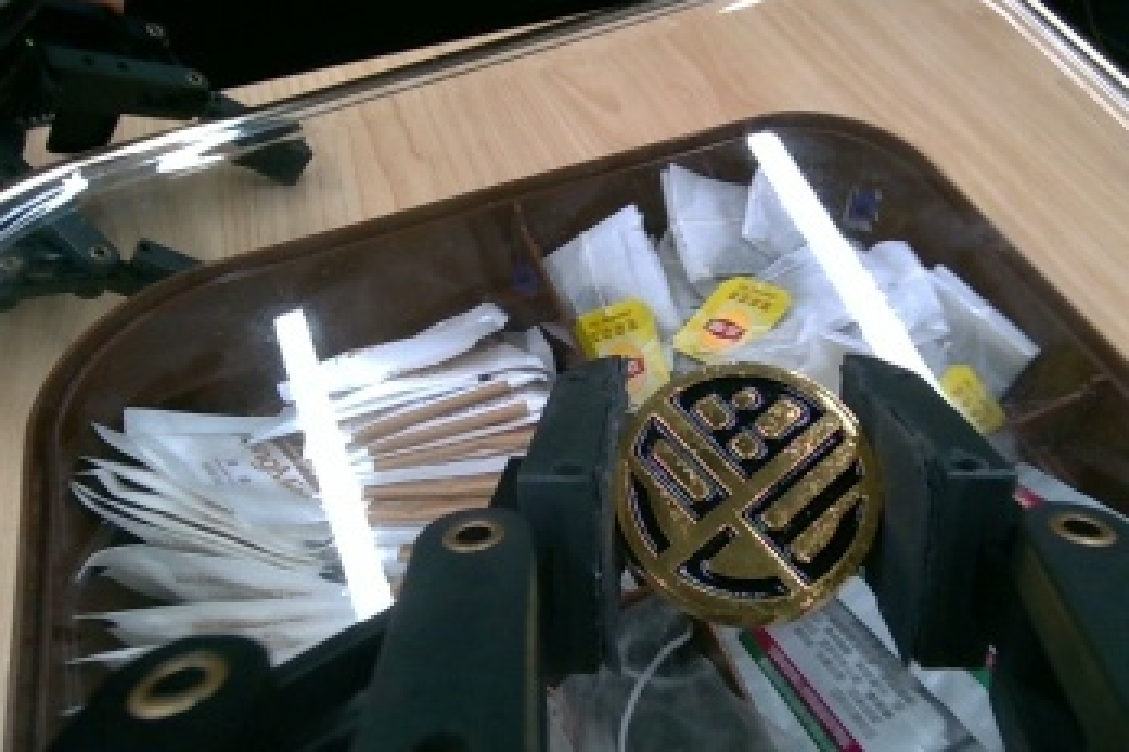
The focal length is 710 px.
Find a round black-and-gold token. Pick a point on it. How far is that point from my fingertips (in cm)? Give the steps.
Where the fingertips would meet: at (728, 402), depth ≈ 11.2 cm
Round black-and-gold token: at (746, 480), depth ≈ 8.6 cm
Forward = object depth - fingertip depth = 8.6 - 11.2 = -2.6 cm
Right of the fingertips ≈ 0.0 cm
Down from the fingertips ≈ 0.8 cm
Straight-line distance = sqrt(forward^2 + right^2 + down^2) = sqrt((-2.6)^2 + 0.0^2 + 0.8^2) = 2.7 cm
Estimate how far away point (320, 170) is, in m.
0.311
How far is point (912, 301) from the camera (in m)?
0.207
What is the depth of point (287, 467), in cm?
18.6
